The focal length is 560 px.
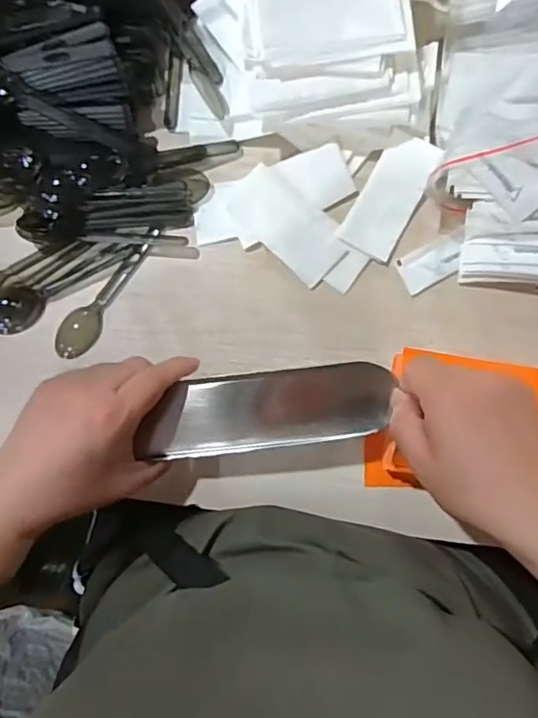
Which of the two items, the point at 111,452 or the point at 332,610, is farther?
the point at 111,452

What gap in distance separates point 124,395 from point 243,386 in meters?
0.10

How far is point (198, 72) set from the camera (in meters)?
0.42

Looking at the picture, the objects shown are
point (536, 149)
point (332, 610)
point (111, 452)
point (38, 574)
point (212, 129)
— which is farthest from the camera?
point (38, 574)

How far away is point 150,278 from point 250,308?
8.2cm

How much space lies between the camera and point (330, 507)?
0.42 metres

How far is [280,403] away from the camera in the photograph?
0.43 metres

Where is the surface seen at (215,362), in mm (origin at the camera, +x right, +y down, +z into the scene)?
(-41, 3, 427)

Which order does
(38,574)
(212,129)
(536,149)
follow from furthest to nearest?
(38,574) → (212,129) → (536,149)

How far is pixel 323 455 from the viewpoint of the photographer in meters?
0.44

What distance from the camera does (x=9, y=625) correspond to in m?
0.82

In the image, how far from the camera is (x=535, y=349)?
430 mm

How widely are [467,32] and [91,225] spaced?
29.8 cm

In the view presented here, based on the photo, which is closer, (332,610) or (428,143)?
(332,610)

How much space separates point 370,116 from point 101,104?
0.653 ft

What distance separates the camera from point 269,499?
16.29 inches

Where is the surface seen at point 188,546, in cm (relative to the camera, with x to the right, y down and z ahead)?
(-5.7, 13.2, 39.1)

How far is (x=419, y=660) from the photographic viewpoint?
266 mm

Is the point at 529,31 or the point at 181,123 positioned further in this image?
the point at 181,123

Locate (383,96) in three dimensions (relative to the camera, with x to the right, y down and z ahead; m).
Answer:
(0.080, -0.182, 0.388)

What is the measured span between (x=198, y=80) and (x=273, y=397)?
244mm

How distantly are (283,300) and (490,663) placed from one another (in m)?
0.27

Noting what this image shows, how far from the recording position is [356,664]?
260mm
